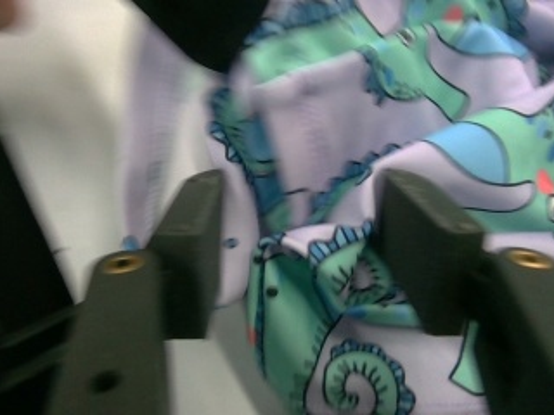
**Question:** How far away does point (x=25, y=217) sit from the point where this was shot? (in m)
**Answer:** 0.158 m.

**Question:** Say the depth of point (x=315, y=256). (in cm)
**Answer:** 9.5 cm.

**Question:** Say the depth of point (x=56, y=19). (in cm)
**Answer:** 24.5 cm.

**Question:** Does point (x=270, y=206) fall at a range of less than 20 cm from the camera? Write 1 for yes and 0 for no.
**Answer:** 1

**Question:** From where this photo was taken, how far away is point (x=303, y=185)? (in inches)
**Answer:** 4.8 in.

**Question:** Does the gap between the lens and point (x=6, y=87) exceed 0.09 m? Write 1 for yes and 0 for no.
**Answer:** 1

